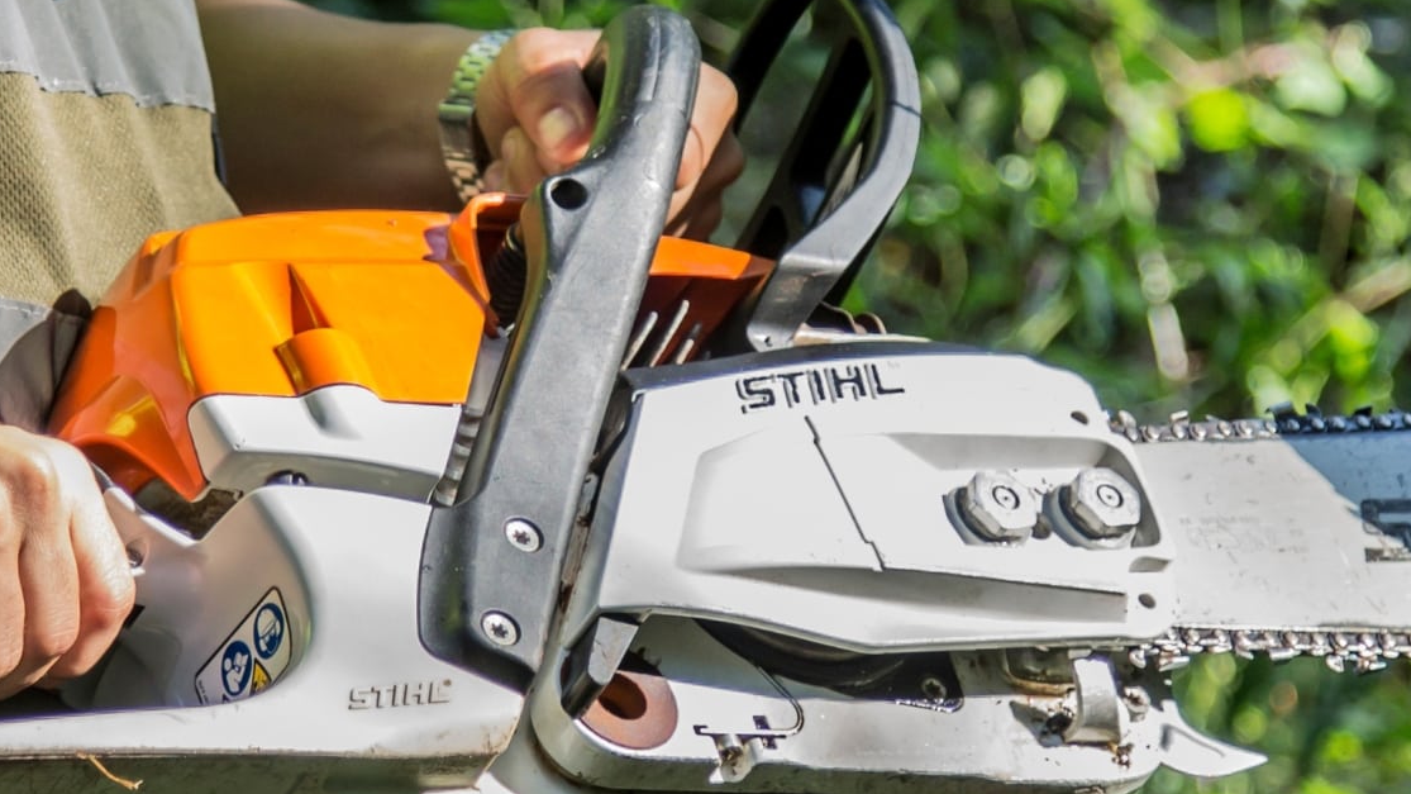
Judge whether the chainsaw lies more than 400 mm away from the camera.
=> Yes.
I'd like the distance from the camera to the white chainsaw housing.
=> Approximately 962 mm.
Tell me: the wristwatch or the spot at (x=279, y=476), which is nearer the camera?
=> That's the spot at (x=279, y=476).
